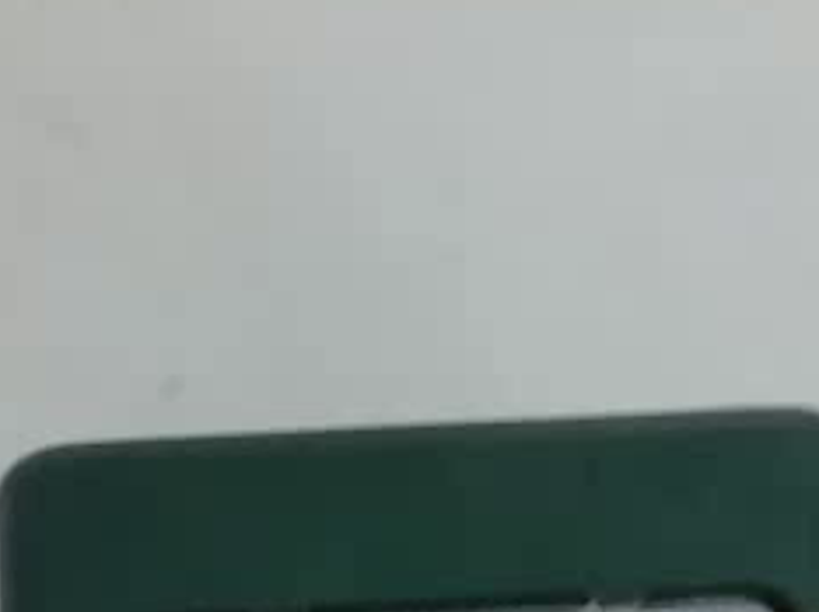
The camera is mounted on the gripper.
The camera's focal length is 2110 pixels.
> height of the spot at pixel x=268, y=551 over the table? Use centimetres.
Roughly 16.8 centimetres.
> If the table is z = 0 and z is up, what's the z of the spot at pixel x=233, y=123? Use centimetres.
Roughly 0.0 centimetres.
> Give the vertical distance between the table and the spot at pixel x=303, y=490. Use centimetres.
Roughly 16.9 centimetres.
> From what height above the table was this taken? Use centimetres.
Roughly 44.8 centimetres.
